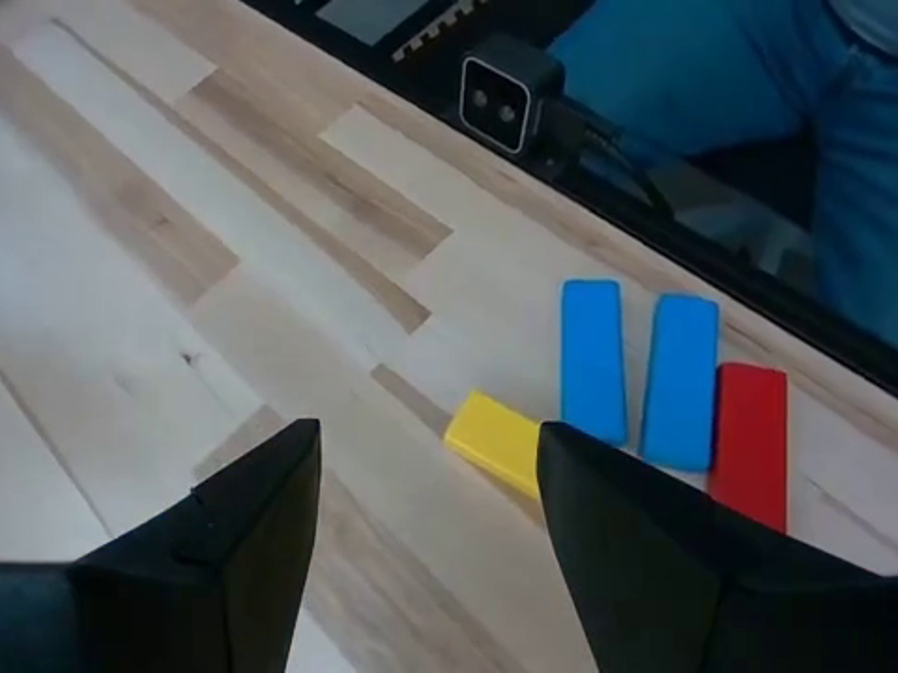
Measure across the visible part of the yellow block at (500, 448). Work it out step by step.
True span ≈ 2.8 cm
Edges: (487, 472), (520, 413)
Span in pixels = sqrt((520 - 487)^2 + (472 - 413)^2) = 68 px
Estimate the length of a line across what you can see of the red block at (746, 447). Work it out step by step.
True span ≈ 2.7 cm
Edges: (713, 447), (786, 447)
Span in pixels = 786 - 713 = 73 px
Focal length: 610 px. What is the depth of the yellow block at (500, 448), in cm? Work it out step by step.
Distance from the camera = focal length * true span / span in pixels = 610 * 2.8 / 68 = 25.1 cm
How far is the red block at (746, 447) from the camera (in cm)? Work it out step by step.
Distance from the camera = focal length * true span / span in pixels = 610 * 2.7 / 73 = 22.6 cm
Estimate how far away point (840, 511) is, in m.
0.23
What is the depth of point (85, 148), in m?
0.39
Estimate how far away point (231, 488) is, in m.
0.08
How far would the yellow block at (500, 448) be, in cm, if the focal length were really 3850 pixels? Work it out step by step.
Distance from the camera = focal length * true span / span in pixels = 3850 * 2.8 / 68 = 158.5 cm
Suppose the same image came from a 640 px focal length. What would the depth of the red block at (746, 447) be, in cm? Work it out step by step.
Distance from the camera = focal length * true span / span in pixels = 640 * 2.7 / 73 = 23.7 cm
